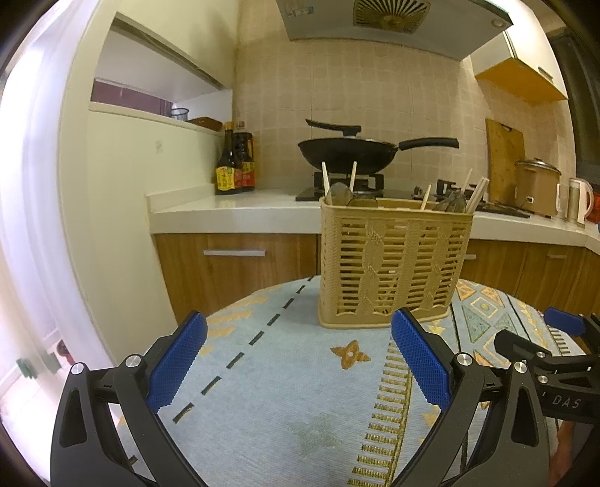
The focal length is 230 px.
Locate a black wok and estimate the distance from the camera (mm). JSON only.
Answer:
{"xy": [346, 151], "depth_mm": 580}

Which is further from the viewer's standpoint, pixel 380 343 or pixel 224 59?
pixel 224 59

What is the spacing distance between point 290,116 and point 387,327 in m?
0.96

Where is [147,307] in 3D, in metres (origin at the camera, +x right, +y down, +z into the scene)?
(-0.374, 0.146, 0.463)

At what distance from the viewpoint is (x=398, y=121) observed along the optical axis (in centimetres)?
86.2

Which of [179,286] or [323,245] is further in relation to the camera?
[179,286]

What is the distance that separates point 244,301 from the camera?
0.32 metres

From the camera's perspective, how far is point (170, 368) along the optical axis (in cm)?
6.4

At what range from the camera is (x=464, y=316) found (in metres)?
0.26

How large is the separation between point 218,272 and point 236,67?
1.01m

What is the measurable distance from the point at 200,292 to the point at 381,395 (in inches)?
19.30

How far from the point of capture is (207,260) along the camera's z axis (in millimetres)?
501

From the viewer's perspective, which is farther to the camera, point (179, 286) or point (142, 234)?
point (179, 286)

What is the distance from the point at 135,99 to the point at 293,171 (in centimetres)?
111.2

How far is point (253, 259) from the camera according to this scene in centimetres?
48.5

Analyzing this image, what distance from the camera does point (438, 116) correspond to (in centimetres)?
81.9

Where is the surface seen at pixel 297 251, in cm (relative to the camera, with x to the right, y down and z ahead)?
(-0.5, 0.7, 47.0)

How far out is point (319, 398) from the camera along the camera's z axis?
172 mm
